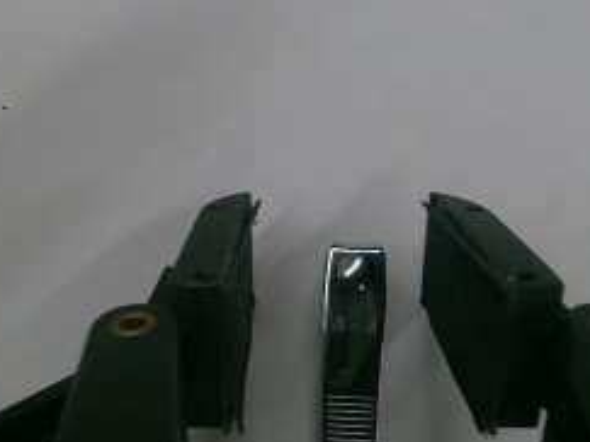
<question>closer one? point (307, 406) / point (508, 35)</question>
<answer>point (307, 406)</answer>
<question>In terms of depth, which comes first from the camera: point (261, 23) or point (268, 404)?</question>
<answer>point (268, 404)</answer>
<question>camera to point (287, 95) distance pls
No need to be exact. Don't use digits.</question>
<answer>five inches</answer>
